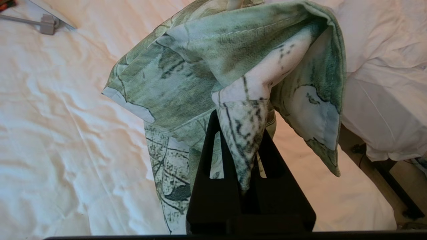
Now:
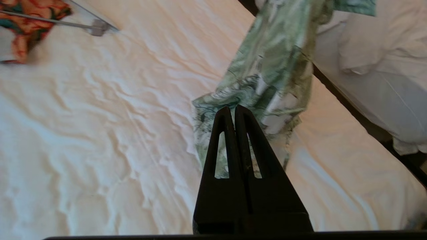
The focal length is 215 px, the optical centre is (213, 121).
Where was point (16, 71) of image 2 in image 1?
out of view
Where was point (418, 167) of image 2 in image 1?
[387, 172]
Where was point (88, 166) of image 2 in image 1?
[23, 200]
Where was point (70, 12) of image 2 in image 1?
[14, 3]
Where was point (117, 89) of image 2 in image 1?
[68, 102]
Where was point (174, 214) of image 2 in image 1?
out of view
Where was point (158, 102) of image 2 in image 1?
[116, 118]
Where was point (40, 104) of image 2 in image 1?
out of view
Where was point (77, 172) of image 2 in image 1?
[8, 209]
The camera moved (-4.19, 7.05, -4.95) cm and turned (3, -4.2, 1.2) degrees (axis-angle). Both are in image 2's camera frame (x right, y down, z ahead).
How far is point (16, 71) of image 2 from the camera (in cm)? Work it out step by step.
Same point in image 1: out of view, so can't triangulate
Depth ~ 50.6 cm
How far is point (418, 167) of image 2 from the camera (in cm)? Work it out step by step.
Same point in image 1: (387, 172)
Lens distortion: too large to triangulate
Depth ~ 118.9 cm
